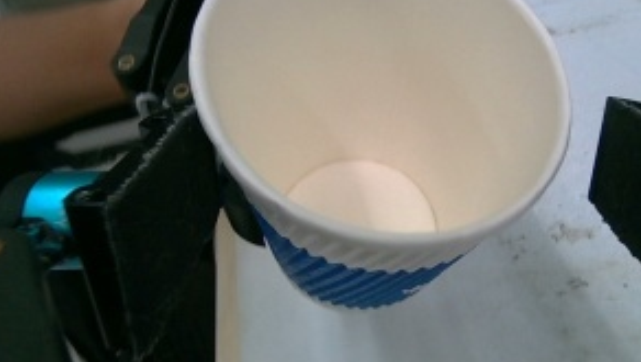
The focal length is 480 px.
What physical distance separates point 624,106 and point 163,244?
8.9 cm

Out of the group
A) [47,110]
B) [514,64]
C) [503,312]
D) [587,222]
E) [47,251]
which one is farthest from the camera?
[47,110]

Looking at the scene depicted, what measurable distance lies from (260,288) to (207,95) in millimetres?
194

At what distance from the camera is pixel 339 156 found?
14.0 cm

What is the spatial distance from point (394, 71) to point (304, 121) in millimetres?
26

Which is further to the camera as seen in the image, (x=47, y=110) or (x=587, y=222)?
(x=47, y=110)

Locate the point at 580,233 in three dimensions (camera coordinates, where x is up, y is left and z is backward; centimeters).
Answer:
(-2.8, -13.5, -23.6)

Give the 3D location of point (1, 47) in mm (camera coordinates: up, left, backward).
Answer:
(87, 205, -323)

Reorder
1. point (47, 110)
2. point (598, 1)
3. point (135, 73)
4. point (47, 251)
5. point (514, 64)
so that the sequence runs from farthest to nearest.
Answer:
1. point (598, 1)
2. point (47, 110)
3. point (135, 73)
4. point (514, 64)
5. point (47, 251)

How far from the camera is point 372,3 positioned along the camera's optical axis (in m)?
0.10

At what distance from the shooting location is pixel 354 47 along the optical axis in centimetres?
11.2

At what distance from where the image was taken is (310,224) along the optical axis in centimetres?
7.4

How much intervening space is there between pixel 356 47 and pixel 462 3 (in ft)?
0.09

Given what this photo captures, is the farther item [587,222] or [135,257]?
[587,222]

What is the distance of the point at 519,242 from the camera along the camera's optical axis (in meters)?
0.24

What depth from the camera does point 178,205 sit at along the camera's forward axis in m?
0.09

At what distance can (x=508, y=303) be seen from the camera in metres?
0.22

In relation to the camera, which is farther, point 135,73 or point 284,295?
point 284,295

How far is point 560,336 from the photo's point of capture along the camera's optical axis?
0.661 ft

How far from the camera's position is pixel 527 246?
9.39 inches

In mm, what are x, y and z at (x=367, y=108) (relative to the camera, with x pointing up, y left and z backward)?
(20, -13, -128)

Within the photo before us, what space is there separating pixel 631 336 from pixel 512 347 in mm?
50
